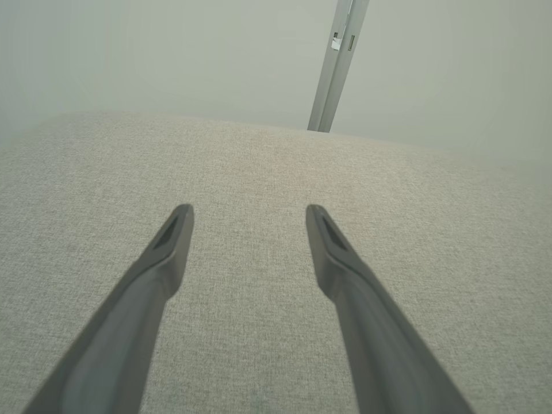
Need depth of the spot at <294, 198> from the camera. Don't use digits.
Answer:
twelve inches
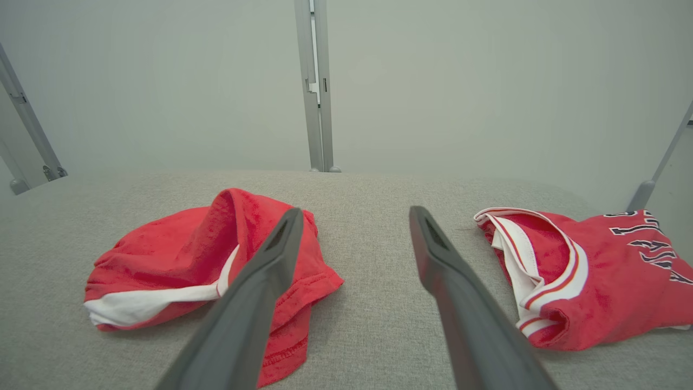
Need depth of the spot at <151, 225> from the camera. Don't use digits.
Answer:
eleven inches
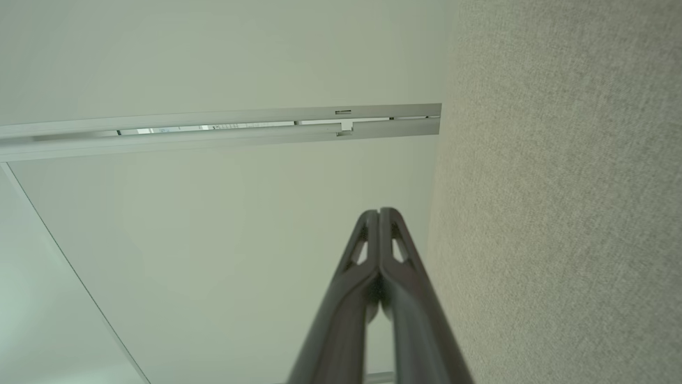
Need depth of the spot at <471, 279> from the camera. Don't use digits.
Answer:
thirteen inches
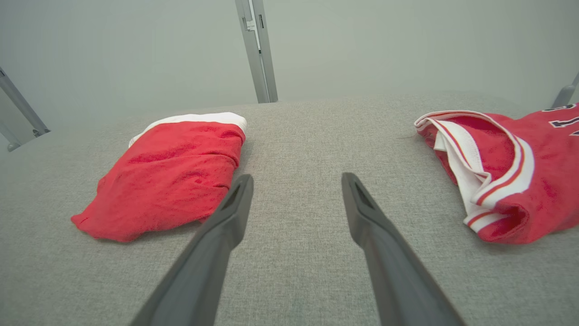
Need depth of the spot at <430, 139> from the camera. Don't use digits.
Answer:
eleven inches
